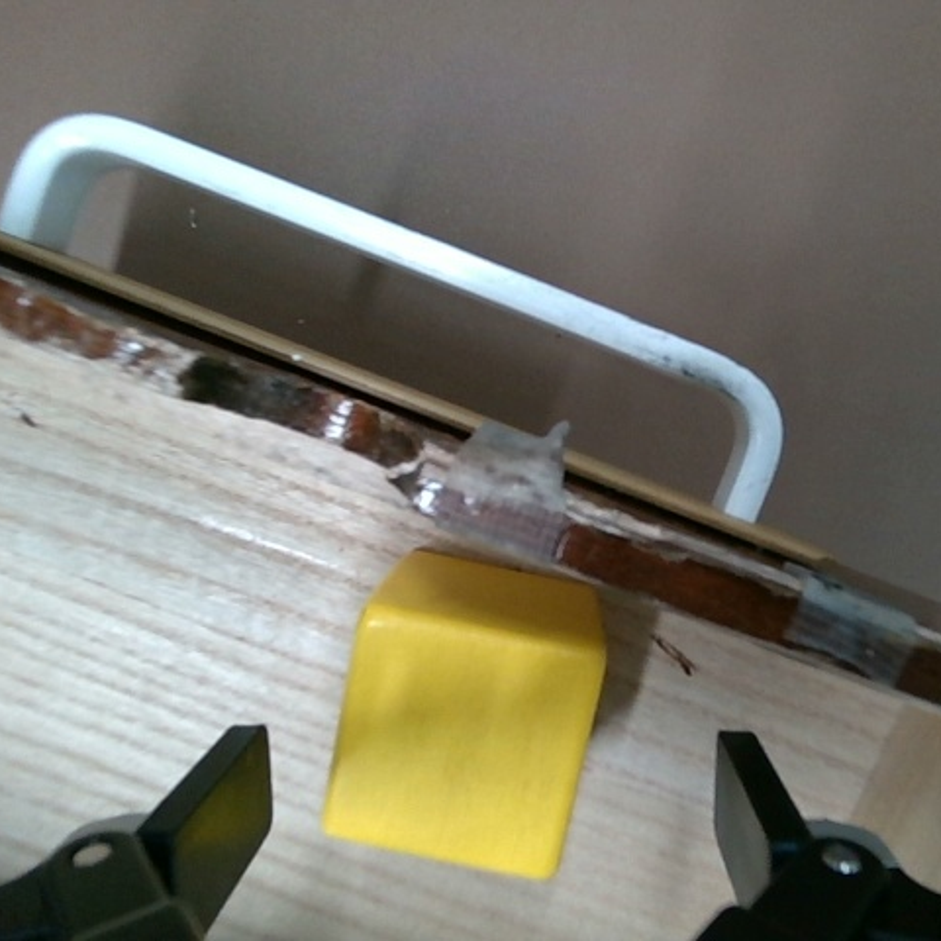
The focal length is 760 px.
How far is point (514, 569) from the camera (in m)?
0.19
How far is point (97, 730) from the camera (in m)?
0.20
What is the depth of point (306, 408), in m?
0.13
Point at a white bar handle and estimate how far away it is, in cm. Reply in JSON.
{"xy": [63, 161], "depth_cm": 15.3}
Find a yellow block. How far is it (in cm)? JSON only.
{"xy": [477, 665], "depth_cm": 14.5}
